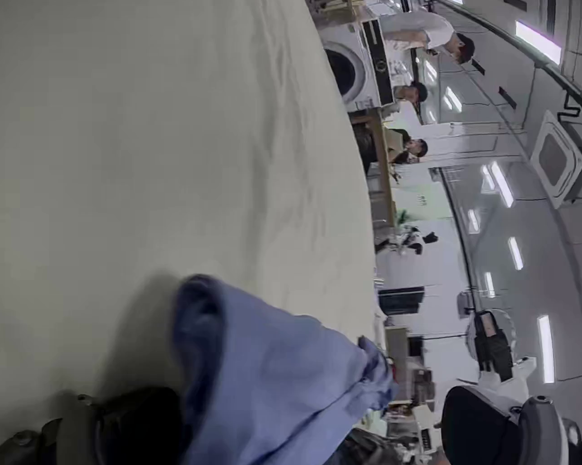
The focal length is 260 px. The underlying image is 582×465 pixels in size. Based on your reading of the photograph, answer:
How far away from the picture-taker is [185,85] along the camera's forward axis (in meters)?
0.12

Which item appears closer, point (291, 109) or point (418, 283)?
point (291, 109)

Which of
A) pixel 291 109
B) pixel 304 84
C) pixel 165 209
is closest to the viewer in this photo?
pixel 165 209

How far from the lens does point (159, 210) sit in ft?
0.34

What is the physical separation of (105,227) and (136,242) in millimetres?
15

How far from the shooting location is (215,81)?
0.15m

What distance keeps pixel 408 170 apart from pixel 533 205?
153.38 inches

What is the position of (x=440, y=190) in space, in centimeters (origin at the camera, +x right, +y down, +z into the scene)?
(342.8, -107.8, 528.8)

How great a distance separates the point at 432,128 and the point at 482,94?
83.52 inches

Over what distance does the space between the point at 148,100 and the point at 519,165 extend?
9.21 m

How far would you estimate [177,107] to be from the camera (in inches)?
4.65

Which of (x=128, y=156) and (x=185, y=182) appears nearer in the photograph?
(x=128, y=156)

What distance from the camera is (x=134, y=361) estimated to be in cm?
7.9

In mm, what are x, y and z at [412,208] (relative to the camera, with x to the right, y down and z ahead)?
(2640, -581, 5252)

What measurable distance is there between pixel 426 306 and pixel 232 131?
6394 millimetres

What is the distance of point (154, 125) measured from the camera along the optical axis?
0.339 feet

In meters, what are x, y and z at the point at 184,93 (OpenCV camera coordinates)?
(-0.059, -0.078, 0.123)

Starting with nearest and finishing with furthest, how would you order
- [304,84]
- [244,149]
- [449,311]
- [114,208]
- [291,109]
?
[114,208] < [244,149] < [291,109] < [304,84] < [449,311]

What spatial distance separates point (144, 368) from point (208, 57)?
0.18 meters

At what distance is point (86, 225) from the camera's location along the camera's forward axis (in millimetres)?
70

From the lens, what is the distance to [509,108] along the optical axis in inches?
213.80

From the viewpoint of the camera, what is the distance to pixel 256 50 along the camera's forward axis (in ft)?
0.70

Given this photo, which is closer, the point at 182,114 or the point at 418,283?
the point at 182,114
